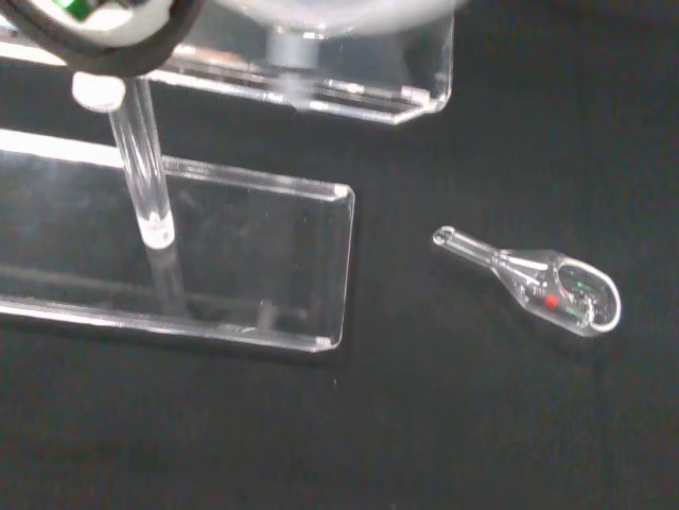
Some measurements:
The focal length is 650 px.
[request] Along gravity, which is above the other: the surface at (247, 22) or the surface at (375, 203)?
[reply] Of the surface at (247, 22) and the surface at (375, 203), the surface at (247, 22) is higher.
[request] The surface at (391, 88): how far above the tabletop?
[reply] The surface at (391, 88) is 18.7 cm above the tabletop.
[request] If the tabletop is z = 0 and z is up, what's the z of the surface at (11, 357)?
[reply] Relative to the tabletop, the height of the surface at (11, 357) is 0.0 cm.
